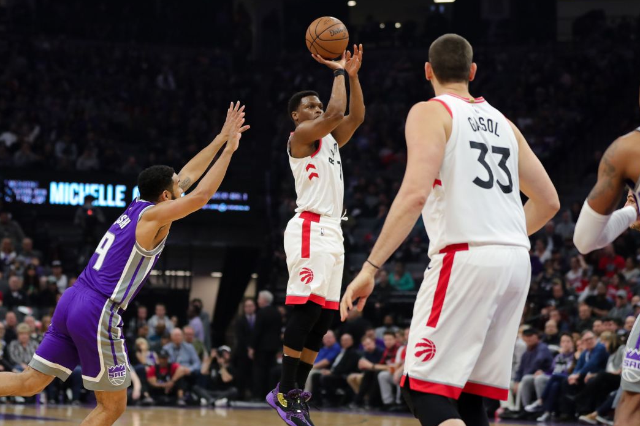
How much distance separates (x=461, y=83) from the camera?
4.91 metres

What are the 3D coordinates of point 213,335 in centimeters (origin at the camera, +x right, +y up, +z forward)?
(-235, -270, 2184)

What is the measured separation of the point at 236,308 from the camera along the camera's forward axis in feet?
80.8

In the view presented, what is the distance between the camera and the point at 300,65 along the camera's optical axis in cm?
2872

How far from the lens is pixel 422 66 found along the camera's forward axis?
90.0 feet

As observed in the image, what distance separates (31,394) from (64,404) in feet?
29.1

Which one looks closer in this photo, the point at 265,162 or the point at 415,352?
the point at 415,352

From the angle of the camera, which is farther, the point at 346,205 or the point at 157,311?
the point at 346,205

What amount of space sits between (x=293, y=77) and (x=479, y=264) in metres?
24.1

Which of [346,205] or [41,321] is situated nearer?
[41,321]

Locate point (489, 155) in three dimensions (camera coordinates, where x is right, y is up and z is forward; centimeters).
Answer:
(82, 28, 478)

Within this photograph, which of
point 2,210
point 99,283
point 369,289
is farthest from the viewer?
point 2,210

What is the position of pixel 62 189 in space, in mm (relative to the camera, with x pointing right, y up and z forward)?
(-6070, 557, 23502)

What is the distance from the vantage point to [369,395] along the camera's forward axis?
16.1 m

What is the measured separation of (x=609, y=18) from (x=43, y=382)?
936 inches

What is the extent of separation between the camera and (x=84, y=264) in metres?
20.7

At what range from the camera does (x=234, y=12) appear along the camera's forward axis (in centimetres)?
3056

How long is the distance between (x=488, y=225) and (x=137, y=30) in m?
26.3

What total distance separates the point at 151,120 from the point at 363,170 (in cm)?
614

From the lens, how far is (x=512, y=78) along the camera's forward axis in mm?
26696

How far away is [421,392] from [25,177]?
2008cm

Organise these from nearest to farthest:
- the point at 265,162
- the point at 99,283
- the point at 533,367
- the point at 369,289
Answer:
the point at 369,289, the point at 99,283, the point at 533,367, the point at 265,162

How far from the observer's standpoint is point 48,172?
2337 centimetres
